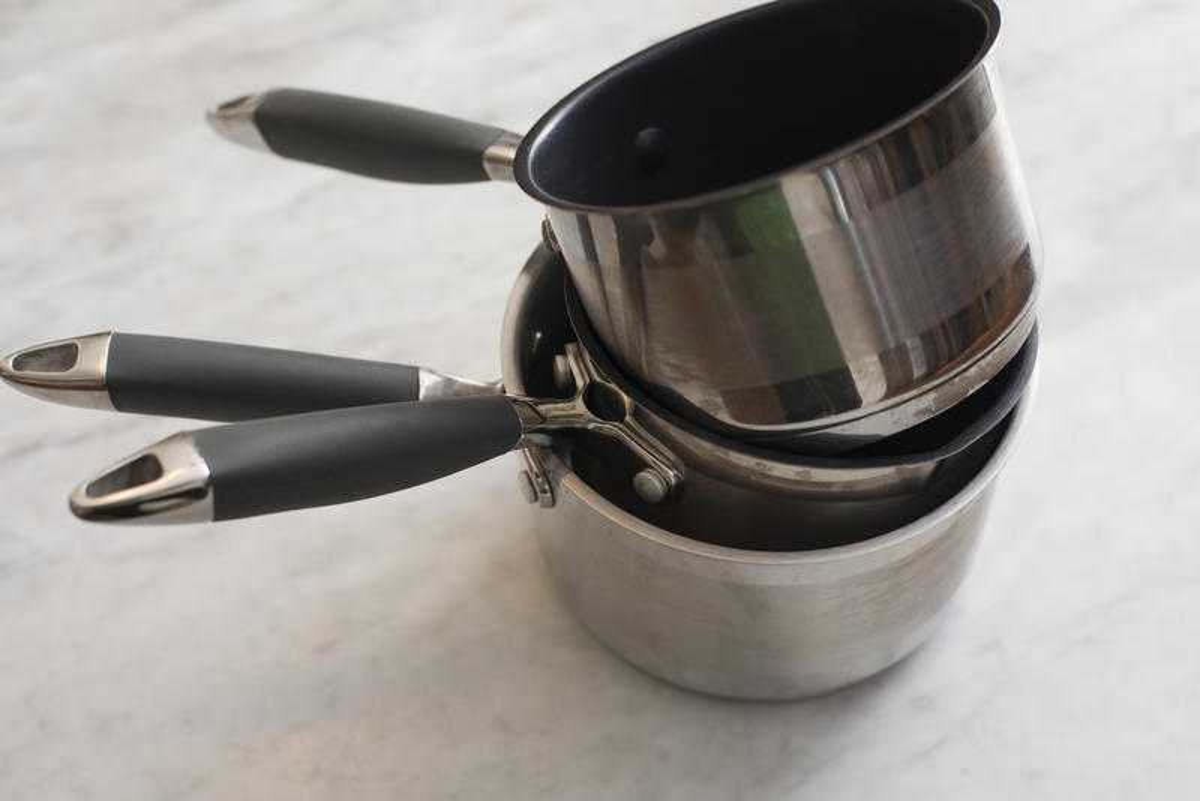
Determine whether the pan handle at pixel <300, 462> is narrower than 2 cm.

no

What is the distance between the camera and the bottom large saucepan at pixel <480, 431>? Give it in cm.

roughly 66.7 cm

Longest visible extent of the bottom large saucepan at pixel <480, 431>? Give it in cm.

roughly 34.9 cm

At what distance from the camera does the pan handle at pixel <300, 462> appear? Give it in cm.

roughly 63.3 cm

